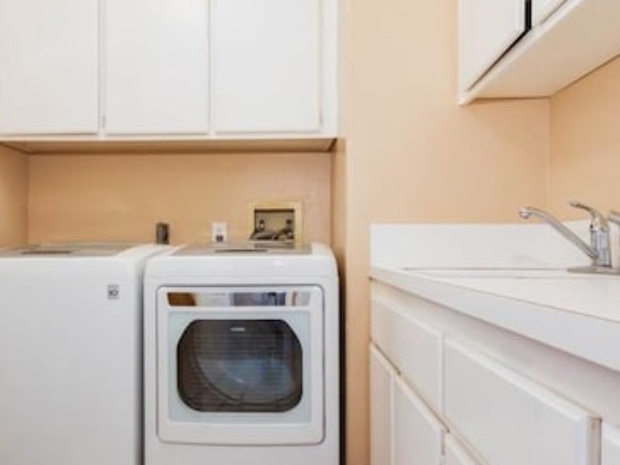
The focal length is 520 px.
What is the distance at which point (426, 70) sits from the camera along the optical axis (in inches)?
68.7

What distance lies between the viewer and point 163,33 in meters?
2.06

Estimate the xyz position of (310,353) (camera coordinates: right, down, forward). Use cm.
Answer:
(0, 39, 165)

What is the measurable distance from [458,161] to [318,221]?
822mm

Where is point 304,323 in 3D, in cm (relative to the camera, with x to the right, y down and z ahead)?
(-2, 29, 166)

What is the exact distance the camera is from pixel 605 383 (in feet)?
1.56

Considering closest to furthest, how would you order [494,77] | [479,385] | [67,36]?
1. [479,385]
2. [494,77]
3. [67,36]

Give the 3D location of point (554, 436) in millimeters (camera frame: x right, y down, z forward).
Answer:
(249, 208, 530)

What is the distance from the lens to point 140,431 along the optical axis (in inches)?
65.7

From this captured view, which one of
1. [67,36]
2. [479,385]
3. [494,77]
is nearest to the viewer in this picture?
[479,385]

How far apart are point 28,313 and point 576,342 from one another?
161 centimetres

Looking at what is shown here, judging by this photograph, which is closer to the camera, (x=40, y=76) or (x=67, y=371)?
(x=67, y=371)

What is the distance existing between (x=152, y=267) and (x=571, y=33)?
1333 mm

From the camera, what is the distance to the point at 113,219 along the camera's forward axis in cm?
240

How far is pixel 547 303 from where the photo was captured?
23.6 inches

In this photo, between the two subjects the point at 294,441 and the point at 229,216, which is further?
the point at 229,216

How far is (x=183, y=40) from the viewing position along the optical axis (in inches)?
81.0

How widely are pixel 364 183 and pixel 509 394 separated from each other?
1174 millimetres

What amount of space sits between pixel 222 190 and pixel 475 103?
3.89 ft

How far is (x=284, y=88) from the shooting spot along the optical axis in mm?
2062

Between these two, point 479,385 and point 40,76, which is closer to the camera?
point 479,385

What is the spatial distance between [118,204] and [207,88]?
2.44ft

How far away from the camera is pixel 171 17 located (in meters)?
2.06
